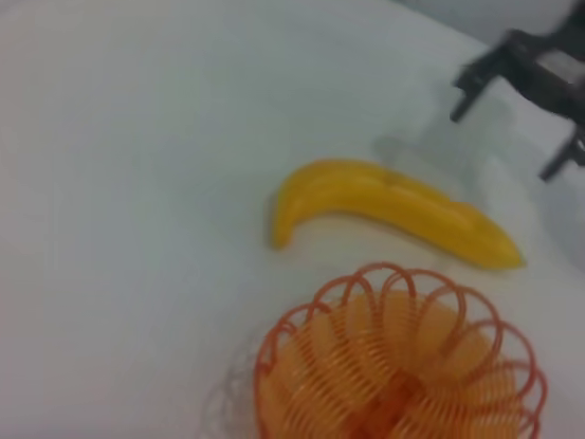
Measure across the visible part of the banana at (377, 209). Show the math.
Actual size ≈ 16.2 cm
Endpoints: (276, 200), (492, 221)
Size in pixels = √((492 - 276)² + (221 - 200)²) = 217 px
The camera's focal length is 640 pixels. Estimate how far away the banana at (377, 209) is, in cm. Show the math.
Distance from the camera = focal length · actual size / size in pixels = 640 · 16.2 / 217 = 47.8 cm
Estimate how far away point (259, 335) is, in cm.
38.3
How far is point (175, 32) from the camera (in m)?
0.64
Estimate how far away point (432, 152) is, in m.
0.59
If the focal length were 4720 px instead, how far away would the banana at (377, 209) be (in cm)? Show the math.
Distance from the camera = focal length · actual size / size in pixels = 4720 · 16.2 / 217 = 352.4 cm
